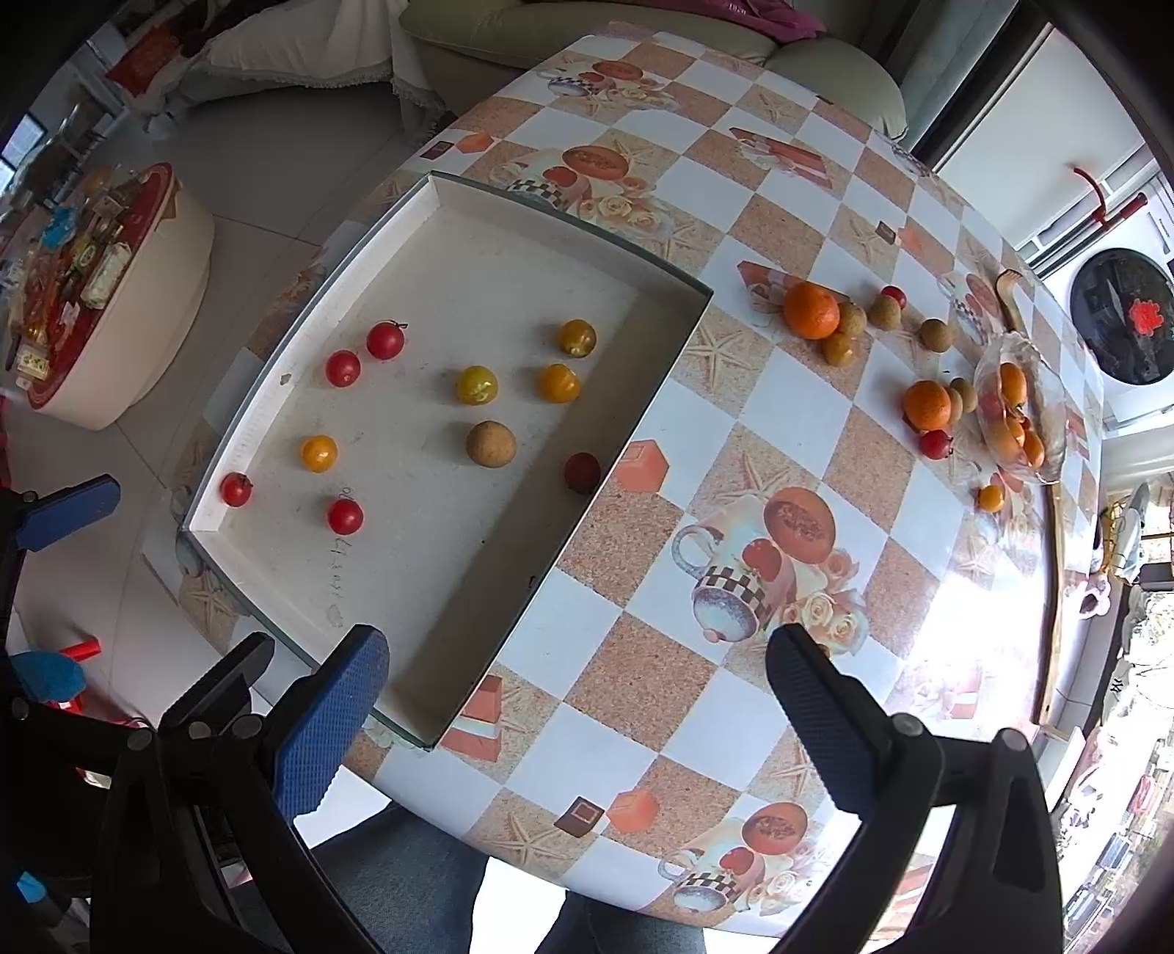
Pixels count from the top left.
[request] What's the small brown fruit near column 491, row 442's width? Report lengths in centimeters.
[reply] Something like 2.5 centimeters.
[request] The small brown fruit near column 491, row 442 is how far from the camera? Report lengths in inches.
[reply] Somewhere near 8.7 inches.
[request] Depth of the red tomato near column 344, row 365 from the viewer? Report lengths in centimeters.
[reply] Close to 22.9 centimeters.
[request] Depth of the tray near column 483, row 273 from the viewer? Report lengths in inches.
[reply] Maybe 10.1 inches.
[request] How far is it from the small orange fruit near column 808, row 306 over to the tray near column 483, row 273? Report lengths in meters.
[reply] Looks like 0.206 meters.
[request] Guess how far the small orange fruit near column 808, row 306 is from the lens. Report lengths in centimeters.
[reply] Roughly 23.3 centimeters from the viewpoint.
